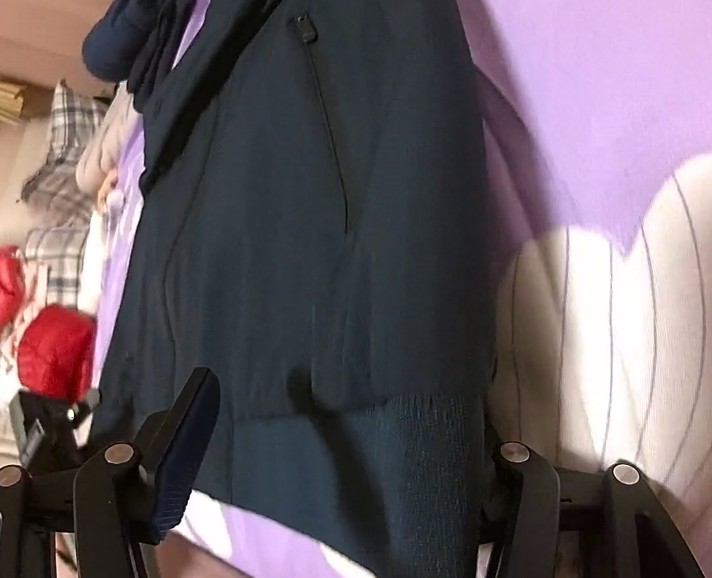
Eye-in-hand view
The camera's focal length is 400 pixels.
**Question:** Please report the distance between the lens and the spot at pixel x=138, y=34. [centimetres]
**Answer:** Somewhere near 60.1 cm.

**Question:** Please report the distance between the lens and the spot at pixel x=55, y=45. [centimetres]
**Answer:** Somewhere near 110.4 cm.

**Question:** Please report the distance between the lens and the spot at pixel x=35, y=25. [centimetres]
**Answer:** Somewhere near 97.7 cm.

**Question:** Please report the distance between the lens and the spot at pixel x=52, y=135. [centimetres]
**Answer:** Somewhere near 109.9 cm.

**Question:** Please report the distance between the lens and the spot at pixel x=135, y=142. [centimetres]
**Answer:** Somewhere near 83.0 cm.

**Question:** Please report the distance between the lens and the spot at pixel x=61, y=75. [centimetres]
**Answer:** Somewhere near 125.3 cm.

